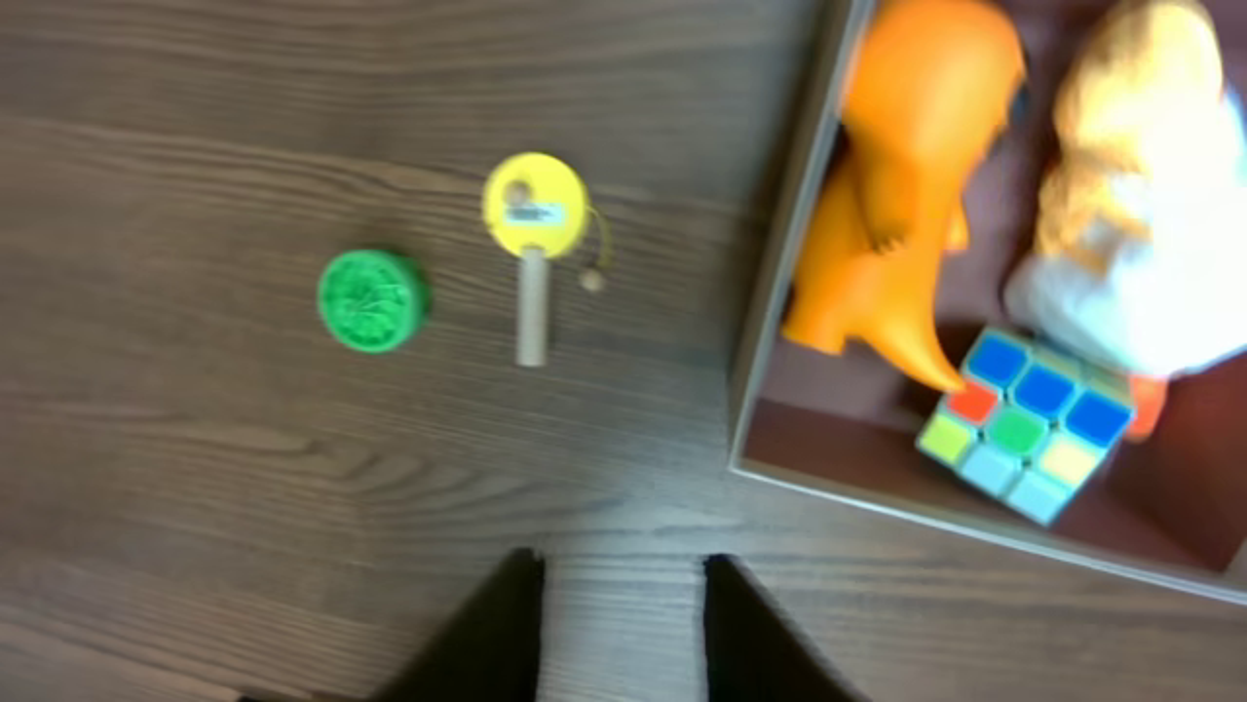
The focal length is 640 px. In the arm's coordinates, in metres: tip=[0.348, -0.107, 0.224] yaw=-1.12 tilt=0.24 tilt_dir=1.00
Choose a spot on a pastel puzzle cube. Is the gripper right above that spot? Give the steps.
Pastel puzzle cube: pixel (1023, 431)
Going straight down, the gripper lands at: (683, 307)
Error right in the image ≈ 0.134 m
Error up in the image ≈ -0.033 m
Image right, in the arm's axes = (cos(yaw), sin(yaw)) = (cos(-1.12), sin(-1.12)) = (0.436, -0.900)
Image up, in the arm's axes = (-sin(yaw), cos(yaw)) = (0.900, 0.436)
Move = error right × image right + error up × image up = 0.134 × (0.436, -0.900) + (-0.033) × (0.900, 0.436) = (0.029, -0.135) m
New position = tip + move = (0.348, -0.107) + (0.029, -0.135) = (0.377, -0.242) m
Distance to move = √(0.029² + (-0.135)²) = 0.138 m
Lined up (within 0.02 m)? 0.138 ≥ 0.02, so no
